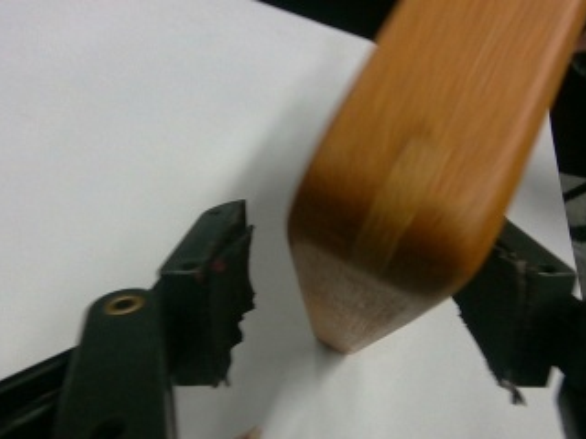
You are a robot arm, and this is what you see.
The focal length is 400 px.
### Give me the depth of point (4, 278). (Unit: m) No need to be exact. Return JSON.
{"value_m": 0.19}

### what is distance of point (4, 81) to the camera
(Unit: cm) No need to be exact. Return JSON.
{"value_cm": 28}

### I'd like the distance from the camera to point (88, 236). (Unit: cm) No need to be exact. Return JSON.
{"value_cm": 21}

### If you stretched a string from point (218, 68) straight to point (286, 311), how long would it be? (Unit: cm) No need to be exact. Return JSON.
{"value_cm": 23}

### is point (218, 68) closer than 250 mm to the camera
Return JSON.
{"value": false}

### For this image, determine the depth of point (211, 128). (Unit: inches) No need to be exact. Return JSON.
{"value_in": 11}

